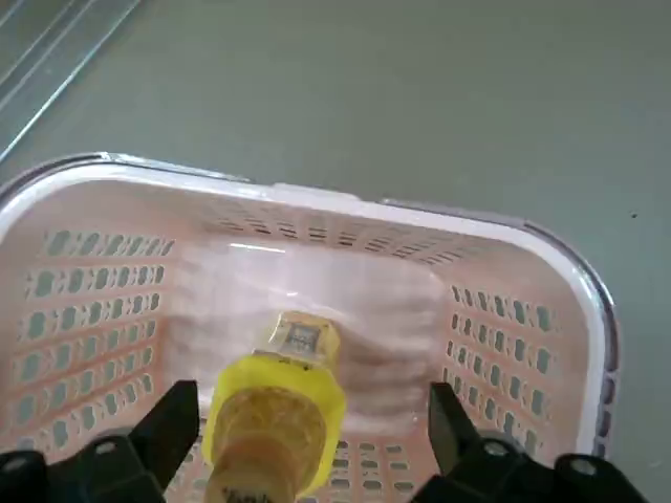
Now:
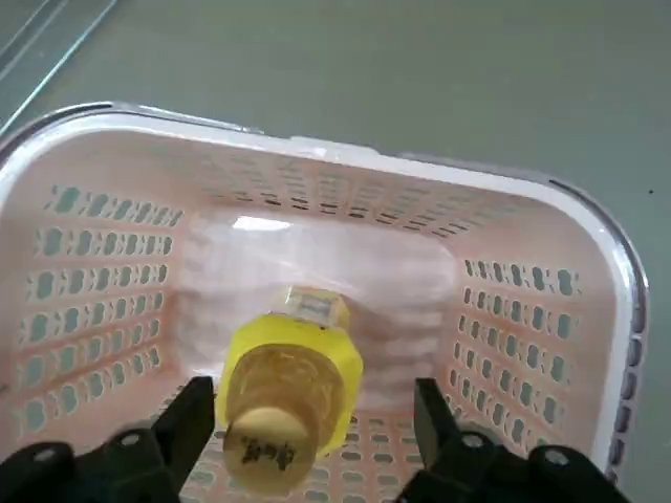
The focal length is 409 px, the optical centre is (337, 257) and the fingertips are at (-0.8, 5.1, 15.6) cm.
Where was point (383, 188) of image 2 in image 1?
[366, 226]
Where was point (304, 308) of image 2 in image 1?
[291, 341]
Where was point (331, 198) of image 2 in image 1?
[319, 230]
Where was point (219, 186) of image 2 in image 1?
[209, 219]
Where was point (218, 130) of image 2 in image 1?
[203, 179]
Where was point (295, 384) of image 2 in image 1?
[276, 429]
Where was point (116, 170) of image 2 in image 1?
[107, 211]
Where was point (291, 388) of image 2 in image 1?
[272, 435]
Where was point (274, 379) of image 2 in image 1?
[255, 426]
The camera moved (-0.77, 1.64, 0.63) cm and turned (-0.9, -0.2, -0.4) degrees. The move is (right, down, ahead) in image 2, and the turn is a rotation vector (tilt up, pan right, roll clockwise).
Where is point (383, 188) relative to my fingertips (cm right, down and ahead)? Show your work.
Match in image 1: (366, 226)
Lens distortion: small
Corrected for the turn = (366, 226) rotated by (0.9, 0.2, 0.4) degrees = (368, 220)
Disparity in y = 220 - 188 = 32 px
Pixels from centre = 220 - 257 = -37 px
Depth = (focal length × move down - pixels from centre × move ahead) / disparity = (409 × 1.64 - (-37) × 0.63) / 32 = (670.76 - (-23.31)) / 32 = 694.07 / 32 = 21.7 cm
Right of the camera = (x - centre x) × depth / focal length = (383 - 337) × 21.7 / 409 = 2.4 cm
Down from the camera = (y - centre y) × depth / focal length = (188 - 257) × 21.7 / 409 = -3.7 cm
From the fingertips = (right, down, depth) - fingertips = (2.4, -3.7, 21.7) - (-0.8, 5.1, 15.6) = (3.2, -8.8, 6.1) cm
Between the fingers? no
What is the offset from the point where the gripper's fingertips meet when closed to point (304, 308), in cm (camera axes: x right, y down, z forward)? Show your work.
Match in image 1: (291, 341)
Lens distortion: small
Corrected for the turn = (291, 341) rotated by (0.9, 0.2, 0.4) degrees = (292, 334)
Disparity in y = 334 - 308 = 26 px
Pixels from centre = 334 - 257 = 77 px
Depth = (focal length × move down - pixels from centre × move ahead) / disparity = (409 × 1.64 - 77 × 0.63) / 26 = (670.76 - 48.51) / 26 = 622.25 / 26 = 23.9 cm
Right of the camera = (x - centre x) × depth / focal length = (304 - 337) × 23.9 / 409 = -1.9 cm
Down from the camera = (y - centre y) × depth / focal length = (308 - 257) × 23.9 / 409 = 3.0 cm
From the fingertips = (right, down, depth) - fingertips = (-1.9, 3.0, 23.9) - (-0.8, 5.1, 15.6) = (-1.1, -2.1, 8.3) cm
Between the fingers? no
